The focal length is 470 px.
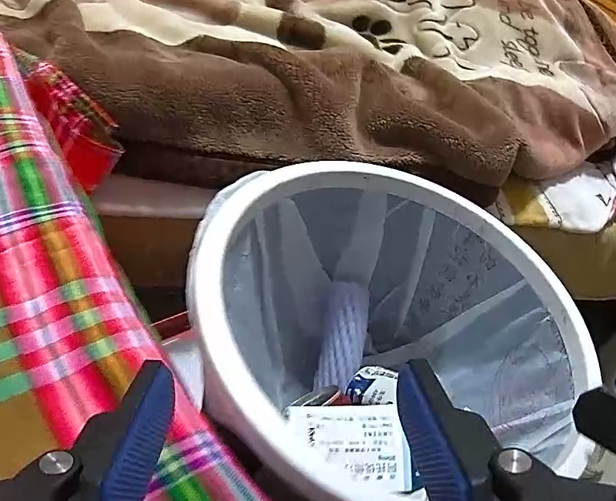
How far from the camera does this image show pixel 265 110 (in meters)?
0.491

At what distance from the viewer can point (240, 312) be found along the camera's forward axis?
25.8cm

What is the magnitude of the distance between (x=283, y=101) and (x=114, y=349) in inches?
15.45

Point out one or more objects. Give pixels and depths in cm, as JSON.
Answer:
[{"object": "brown blanket", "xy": [257, 53], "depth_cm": 52.3}, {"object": "white trash bin", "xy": [211, 245], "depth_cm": 22.2}]

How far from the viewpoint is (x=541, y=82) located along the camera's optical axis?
77.6 centimetres

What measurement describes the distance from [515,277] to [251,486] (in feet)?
0.783

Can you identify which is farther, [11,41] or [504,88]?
[504,88]

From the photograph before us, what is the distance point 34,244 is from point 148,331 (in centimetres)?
7.0

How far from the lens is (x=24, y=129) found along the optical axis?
0.251 meters

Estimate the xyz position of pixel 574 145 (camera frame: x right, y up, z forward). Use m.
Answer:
(0.516, 0.201, 0.796)

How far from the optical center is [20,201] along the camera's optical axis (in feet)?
0.688

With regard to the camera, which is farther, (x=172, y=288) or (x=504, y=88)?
(x=504, y=88)

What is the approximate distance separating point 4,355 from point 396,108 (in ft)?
1.661

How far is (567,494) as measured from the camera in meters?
0.070

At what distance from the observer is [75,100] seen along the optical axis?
15.24 inches

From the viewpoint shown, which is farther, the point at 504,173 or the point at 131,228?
the point at 504,173

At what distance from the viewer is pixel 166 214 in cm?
46.2

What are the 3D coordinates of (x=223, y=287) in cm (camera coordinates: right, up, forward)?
(-3.9, -1.7, 21.5)
